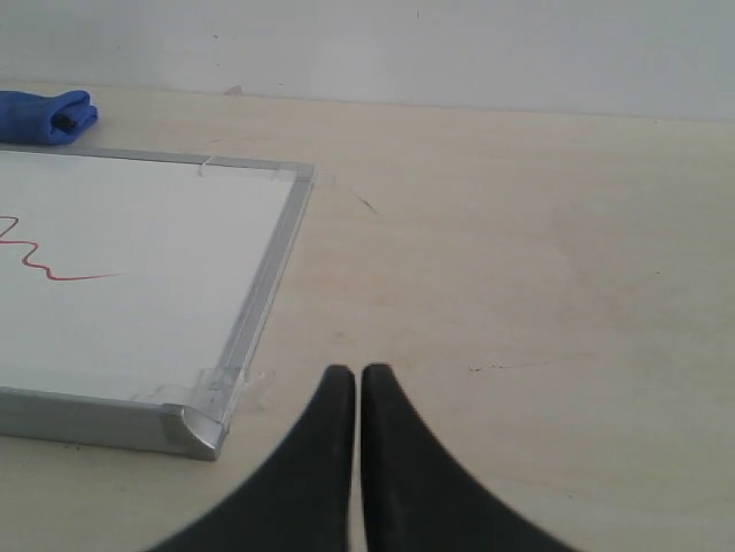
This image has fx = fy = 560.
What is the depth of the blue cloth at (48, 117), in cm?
57.2
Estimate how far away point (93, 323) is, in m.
0.367
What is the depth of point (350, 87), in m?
0.653
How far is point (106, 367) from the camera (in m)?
0.339
